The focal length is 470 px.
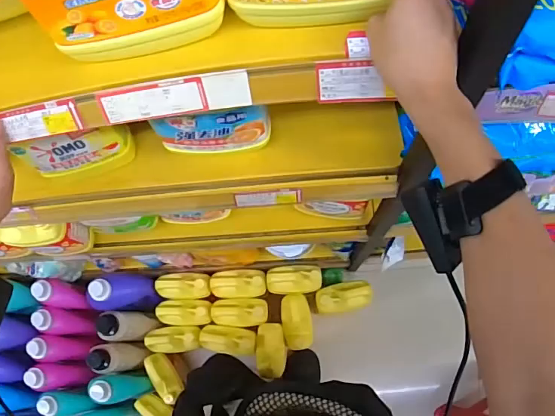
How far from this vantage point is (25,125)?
376 millimetres

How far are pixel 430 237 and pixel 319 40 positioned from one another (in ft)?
0.59

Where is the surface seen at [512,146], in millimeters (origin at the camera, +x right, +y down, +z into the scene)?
(335, -87, 587)

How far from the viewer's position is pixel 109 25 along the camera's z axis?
0.31m

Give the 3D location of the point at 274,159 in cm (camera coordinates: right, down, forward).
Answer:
(-0.3, -6.3, 61.0)

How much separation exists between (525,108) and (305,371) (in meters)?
1.04

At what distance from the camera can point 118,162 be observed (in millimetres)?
608

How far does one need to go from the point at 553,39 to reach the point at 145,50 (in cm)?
34.3

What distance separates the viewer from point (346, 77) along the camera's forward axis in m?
0.37

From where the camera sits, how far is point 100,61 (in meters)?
0.34

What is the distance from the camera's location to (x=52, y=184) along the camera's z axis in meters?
0.62

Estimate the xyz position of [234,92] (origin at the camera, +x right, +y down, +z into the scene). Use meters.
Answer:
(-0.033, -0.095, 0.371)

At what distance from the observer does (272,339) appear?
1156mm

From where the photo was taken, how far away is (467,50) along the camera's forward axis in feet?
1.08

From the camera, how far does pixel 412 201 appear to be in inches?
13.97
